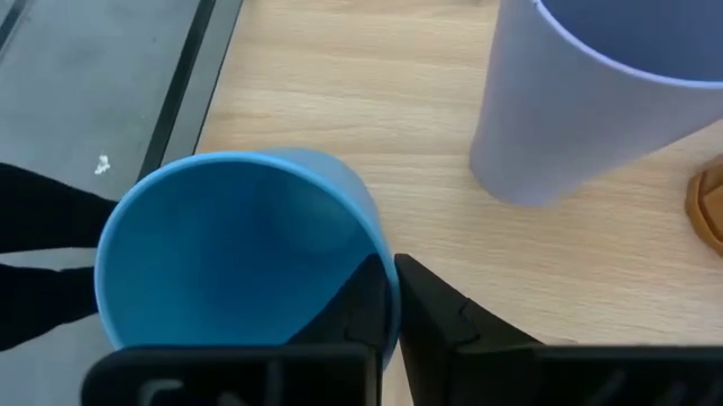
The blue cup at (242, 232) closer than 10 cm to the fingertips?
yes

